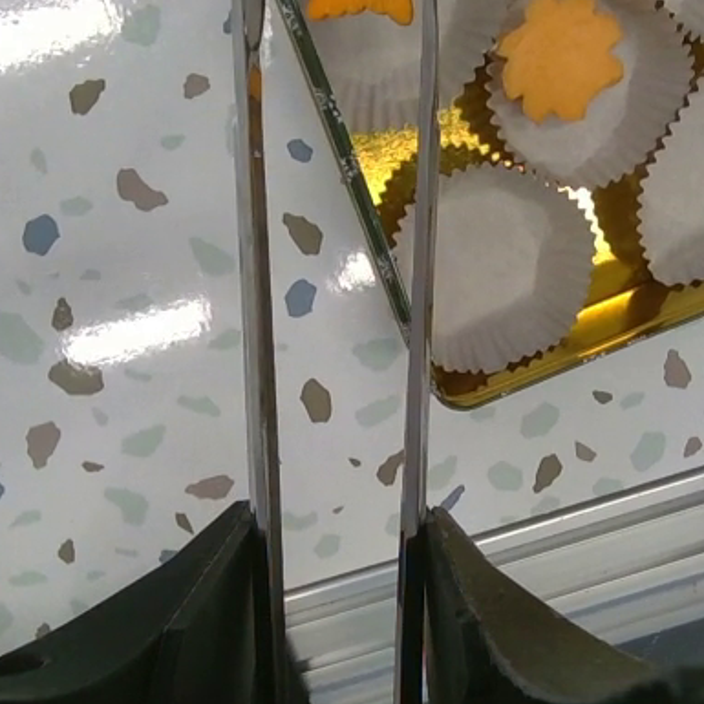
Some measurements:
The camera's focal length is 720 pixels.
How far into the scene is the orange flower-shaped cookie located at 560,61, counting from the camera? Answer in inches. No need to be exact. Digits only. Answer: 10
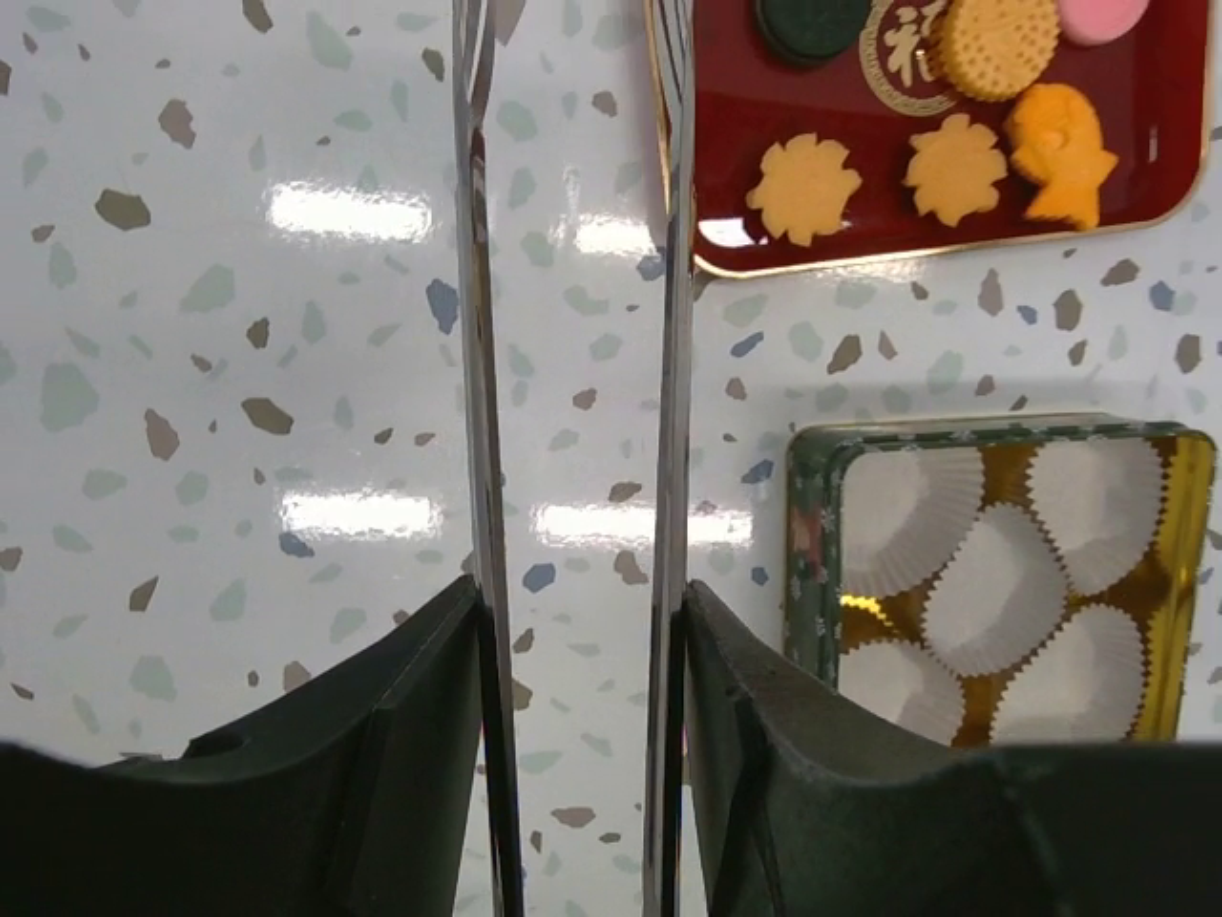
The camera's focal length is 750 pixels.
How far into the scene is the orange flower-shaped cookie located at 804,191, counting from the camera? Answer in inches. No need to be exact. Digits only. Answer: 12
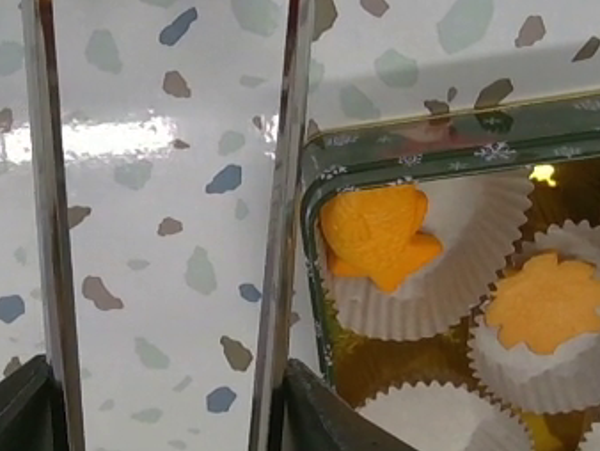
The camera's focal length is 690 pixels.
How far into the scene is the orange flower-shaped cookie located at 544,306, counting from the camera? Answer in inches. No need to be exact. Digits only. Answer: 10
